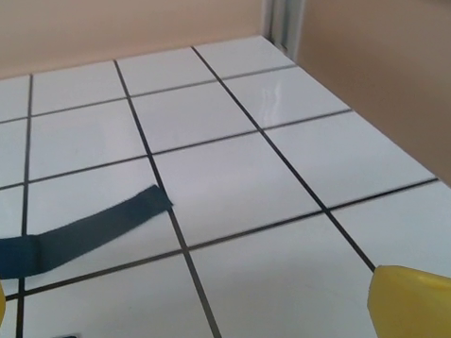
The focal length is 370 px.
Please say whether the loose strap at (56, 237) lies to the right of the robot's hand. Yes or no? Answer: No.
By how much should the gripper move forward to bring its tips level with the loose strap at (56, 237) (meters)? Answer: 0.127 m.
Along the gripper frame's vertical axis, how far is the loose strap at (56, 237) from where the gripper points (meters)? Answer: Down by 0.089 m.
